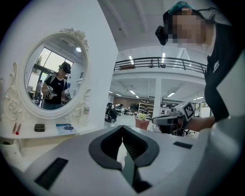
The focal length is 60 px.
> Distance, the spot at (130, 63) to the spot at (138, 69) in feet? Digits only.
3.1
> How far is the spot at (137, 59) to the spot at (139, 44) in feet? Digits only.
3.9
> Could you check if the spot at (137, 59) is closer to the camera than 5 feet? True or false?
false
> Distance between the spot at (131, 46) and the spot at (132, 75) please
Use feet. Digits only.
8.0
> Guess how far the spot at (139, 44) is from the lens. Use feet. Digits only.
9.4
